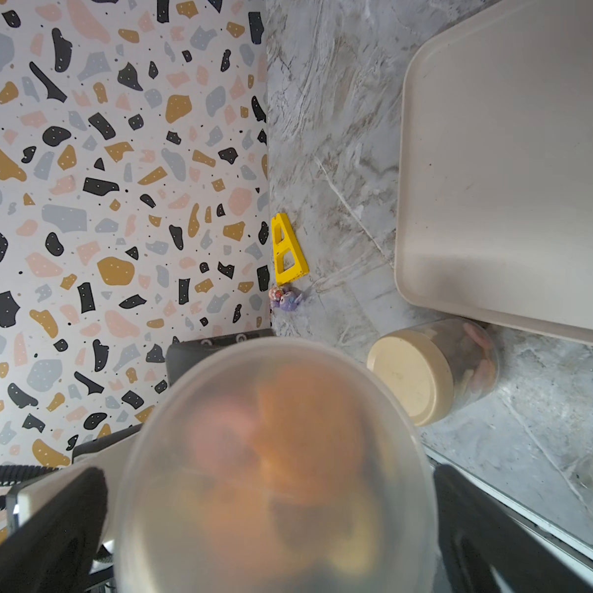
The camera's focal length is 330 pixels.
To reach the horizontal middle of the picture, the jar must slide left.
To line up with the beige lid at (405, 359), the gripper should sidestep right.
